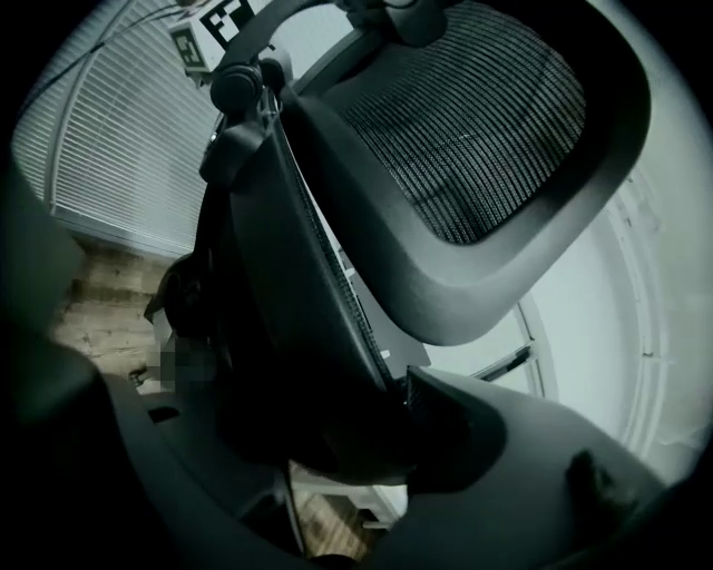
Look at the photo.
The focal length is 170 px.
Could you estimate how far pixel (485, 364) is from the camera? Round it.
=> 95 cm
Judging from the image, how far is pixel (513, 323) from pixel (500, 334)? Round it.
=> 12 cm
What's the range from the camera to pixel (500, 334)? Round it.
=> 94 cm
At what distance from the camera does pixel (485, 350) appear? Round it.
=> 96 cm
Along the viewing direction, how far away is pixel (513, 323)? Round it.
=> 92 cm
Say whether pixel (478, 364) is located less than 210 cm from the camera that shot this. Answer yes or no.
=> yes
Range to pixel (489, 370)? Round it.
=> 96 cm
